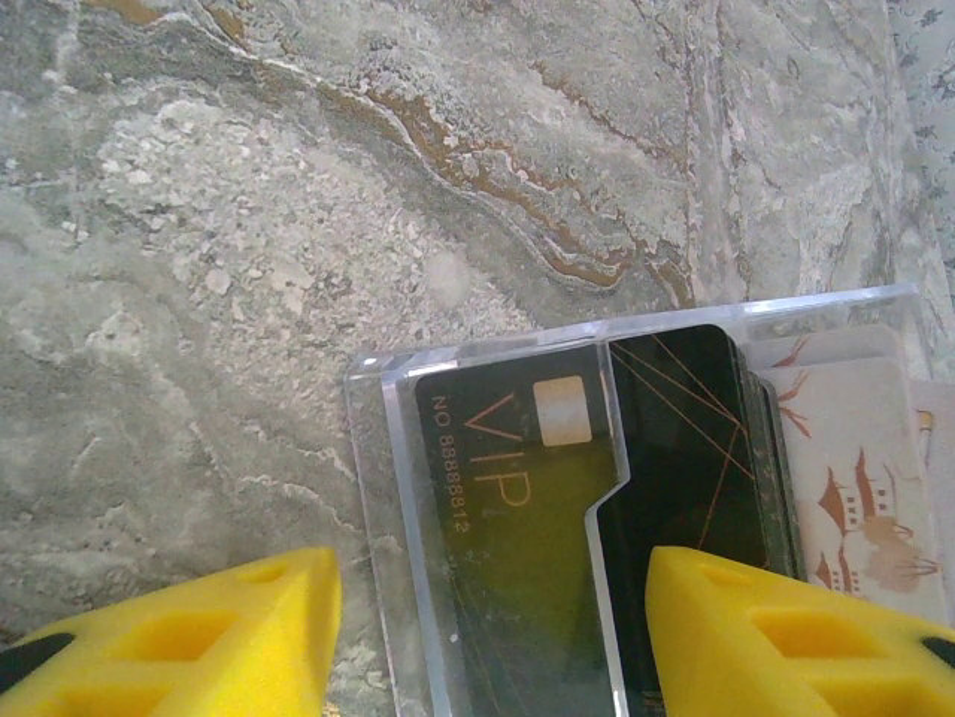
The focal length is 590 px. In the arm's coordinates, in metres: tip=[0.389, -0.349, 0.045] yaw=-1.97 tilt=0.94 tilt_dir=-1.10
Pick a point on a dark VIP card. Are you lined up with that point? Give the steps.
Dark VIP card: pixel (518, 447)
Spot straight below the gripper: (445, 572)
Gap right in the image ≈ 0.004 m
Gap up in the image ≈ 0.021 m
Image right, in the arm's axes = (cos(yaw), sin(yaw)) = (cos(-1.97), sin(-1.97)) = (-0.389, -0.921)
Image up, in the arm's axes = (-sin(yaw), cos(yaw)) = (0.921, -0.389)
Move = gap right × image right + gap up × image up = 0.004 × (-0.389, -0.921) + 0.021 × (0.921, -0.389) = (0.018, -0.012) m
Target = tip + move = (0.389, -0.349) + (0.018, -0.012) = (0.407, -0.361) m
Length of the move = √(0.018² + (-0.012)²) = 0.022 m
Lined up (within 0.02 m)? 0.022 ≥ 0.02, so no
